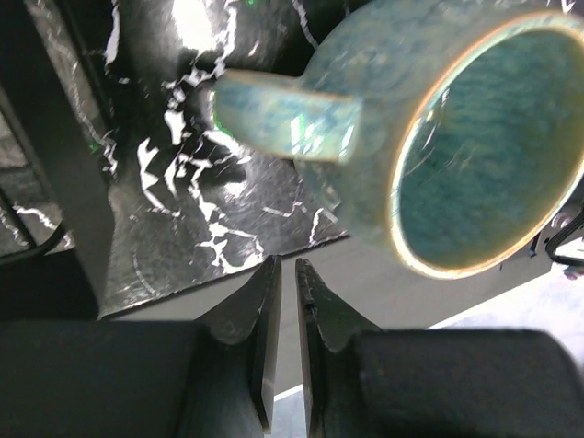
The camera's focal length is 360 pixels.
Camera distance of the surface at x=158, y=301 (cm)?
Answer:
19.6 cm.
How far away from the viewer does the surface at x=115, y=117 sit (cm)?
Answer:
14.7 cm.
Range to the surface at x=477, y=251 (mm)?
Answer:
149 mm.
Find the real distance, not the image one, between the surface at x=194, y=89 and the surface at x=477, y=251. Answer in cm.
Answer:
13.8 cm.
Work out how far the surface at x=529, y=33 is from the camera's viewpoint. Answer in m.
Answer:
0.110 m.
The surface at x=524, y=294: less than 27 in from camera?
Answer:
Yep.
